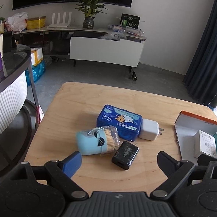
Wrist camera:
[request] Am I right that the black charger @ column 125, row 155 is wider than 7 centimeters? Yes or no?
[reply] no
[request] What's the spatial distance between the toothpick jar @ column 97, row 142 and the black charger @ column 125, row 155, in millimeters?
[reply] 48 millimeters
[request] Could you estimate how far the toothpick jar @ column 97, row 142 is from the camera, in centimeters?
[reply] 19.6 centimeters
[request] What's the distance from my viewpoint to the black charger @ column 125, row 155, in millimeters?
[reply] 209 millimeters
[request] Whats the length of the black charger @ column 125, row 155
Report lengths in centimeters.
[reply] 4.3 centimeters
